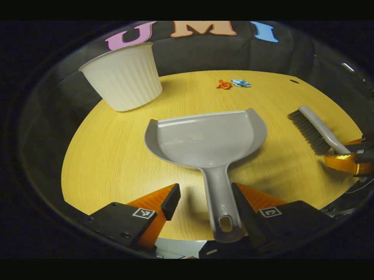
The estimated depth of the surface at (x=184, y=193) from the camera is 6 in.
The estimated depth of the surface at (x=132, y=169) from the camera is 8 in.
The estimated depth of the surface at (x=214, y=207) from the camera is 4 in.
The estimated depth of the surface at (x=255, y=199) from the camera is 3 in.
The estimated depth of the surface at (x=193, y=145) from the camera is 8 in.
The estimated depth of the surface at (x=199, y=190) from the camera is 6 in.
